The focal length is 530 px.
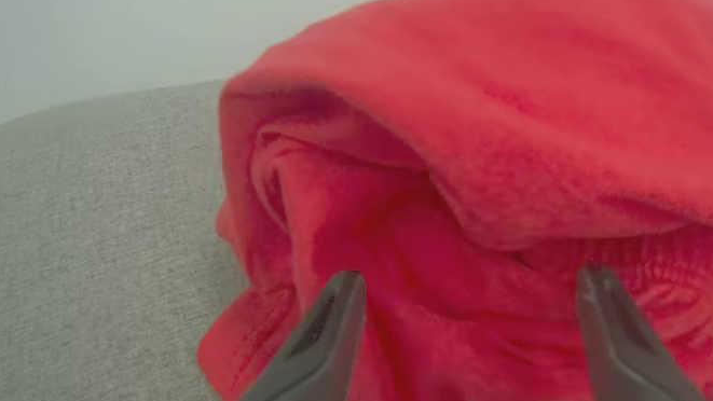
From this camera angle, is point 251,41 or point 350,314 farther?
point 251,41

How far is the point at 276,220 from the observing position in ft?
0.453

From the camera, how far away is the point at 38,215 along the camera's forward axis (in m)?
0.208

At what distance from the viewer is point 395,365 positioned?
117 millimetres

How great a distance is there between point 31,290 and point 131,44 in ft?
1.097

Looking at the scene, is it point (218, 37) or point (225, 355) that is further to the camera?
point (218, 37)

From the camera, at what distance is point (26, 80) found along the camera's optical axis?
46.2cm

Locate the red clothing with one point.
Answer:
(549,97)

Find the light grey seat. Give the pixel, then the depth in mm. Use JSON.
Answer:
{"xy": [43, 237], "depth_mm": 199}

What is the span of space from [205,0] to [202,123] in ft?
0.854

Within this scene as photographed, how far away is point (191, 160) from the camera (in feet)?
0.724

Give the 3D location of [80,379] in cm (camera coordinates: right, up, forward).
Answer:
(-7.2, -4.8, 15.3)

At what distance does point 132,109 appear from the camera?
26.0cm

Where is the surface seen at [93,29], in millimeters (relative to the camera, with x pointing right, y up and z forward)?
(-196, 129, 453)

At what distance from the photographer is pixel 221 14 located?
0.474 m

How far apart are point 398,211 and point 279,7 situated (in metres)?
0.406

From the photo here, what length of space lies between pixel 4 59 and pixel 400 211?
435 millimetres

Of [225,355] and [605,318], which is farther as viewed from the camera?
[225,355]

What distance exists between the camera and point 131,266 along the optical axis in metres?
0.181
